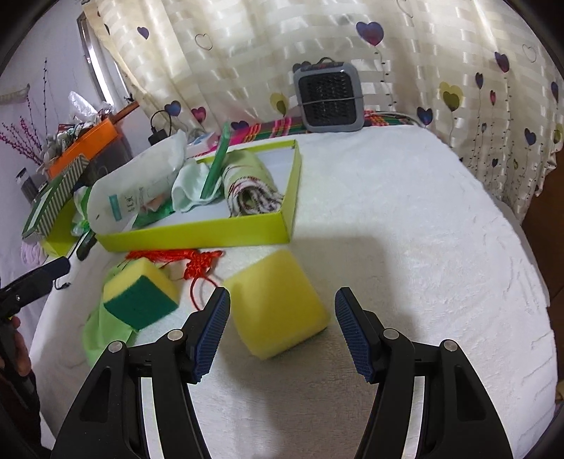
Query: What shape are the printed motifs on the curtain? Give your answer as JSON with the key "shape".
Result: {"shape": "heart"}
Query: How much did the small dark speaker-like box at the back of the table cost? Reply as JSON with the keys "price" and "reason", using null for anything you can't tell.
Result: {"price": null, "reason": "The photo doesn't show what it cost."}
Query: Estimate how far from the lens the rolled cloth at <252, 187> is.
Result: 0.168 m
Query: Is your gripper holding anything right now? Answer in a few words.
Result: No, it's holding nothing.
